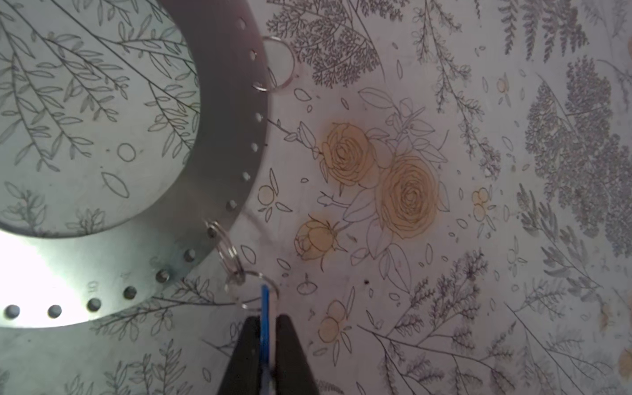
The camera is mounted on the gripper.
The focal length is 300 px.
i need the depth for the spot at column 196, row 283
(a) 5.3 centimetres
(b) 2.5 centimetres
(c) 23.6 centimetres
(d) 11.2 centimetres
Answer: (d) 11.2 centimetres
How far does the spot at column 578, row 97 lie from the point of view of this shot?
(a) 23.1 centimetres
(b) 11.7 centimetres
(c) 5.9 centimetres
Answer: (a) 23.1 centimetres
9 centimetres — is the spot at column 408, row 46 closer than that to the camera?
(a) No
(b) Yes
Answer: (a) No
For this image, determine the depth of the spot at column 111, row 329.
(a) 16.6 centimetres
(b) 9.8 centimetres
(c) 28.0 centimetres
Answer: (b) 9.8 centimetres
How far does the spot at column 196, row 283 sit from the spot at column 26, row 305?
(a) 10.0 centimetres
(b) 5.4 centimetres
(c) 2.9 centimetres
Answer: (b) 5.4 centimetres
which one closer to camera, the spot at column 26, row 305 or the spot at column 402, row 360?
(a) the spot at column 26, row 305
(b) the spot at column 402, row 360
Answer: (a) the spot at column 26, row 305
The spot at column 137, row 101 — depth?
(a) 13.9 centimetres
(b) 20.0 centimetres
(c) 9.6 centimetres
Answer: (c) 9.6 centimetres
